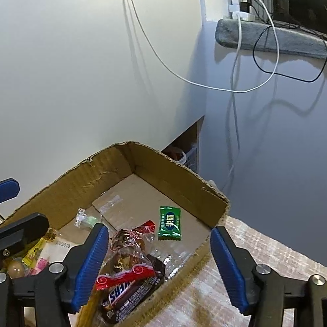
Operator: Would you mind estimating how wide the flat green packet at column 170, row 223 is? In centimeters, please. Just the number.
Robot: 2.4
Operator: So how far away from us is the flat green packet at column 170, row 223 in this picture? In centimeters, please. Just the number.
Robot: 22.7
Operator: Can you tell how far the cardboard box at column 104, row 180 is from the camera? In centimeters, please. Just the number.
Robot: 27.0
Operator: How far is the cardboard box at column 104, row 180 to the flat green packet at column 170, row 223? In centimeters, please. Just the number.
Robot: 10.9
